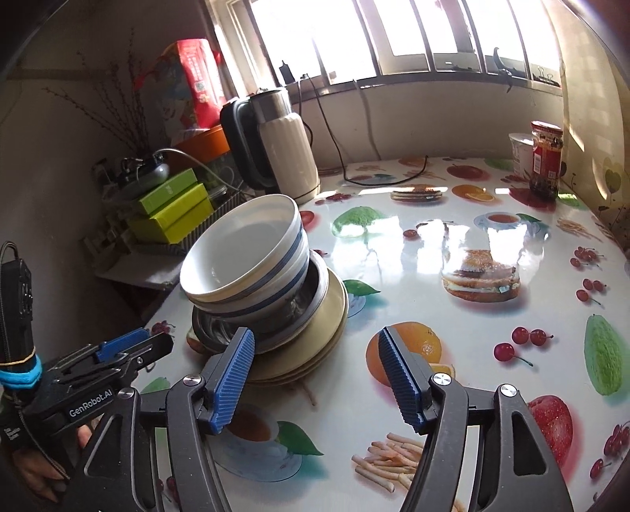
[request] Work out how far pixel (347,338) is from the camera's viewpoint. (in m) Tell me briefly.
[reply] It's roughly 0.211 meters from the lens.
[request] Work out how far pixel (320,301) is from the camera's viewpoint. (in m) Tell me briefly.
[reply] It's roughly 0.177 meters from the lens.
[request] Work out how far pixel (242,85) is from the camera's viewpoint. (in m) Tell me briefly.
[reply] It's roughly 0.602 meters from the lens.
[request] Work out how far pixel (377,160) is from the camera's viewpoint. (in m) Tell me briefly.
[reply] It's roughly 0.564 meters from the lens.
[request] Work out how far pixel (375,128) is from the camera's viewpoint. (in m) Tell me briefly.
[reply] It's roughly 0.538 meters from the lens.
[request] Work out how far pixel (240,112) is from the camera's viewpoint. (in m) Tell me briefly.
[reply] It's roughly 0.319 meters from the lens.
[request] What depth does the camera see pixel (338,228) at? (in m) Tell me briefly.
[reply] Roughly 0.357 meters.
